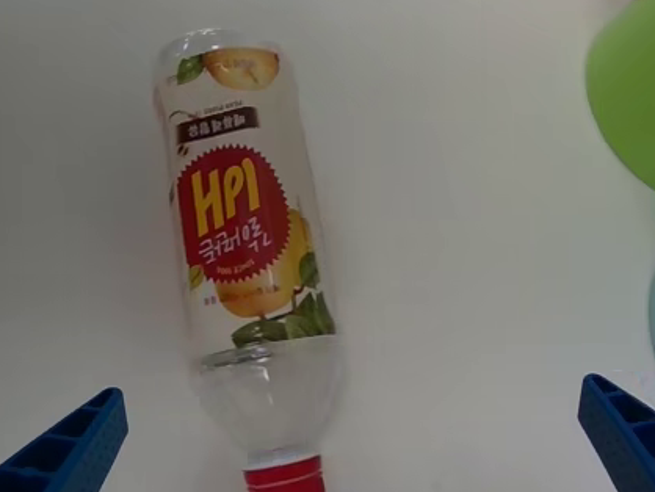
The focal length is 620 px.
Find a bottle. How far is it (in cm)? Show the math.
Location: (257, 300)
Edges: (184, 285), (323, 266)
Apparent size = sqrt((323 - 184)^2 + (285 - 266)^2) = 140 px
Real size: about 5.9 cm
Depth = focal length * real size / apparent size = 620 * 5.9 / 140 = 26.1 cm
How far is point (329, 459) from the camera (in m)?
0.294
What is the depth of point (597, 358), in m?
0.353
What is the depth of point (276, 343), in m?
0.239
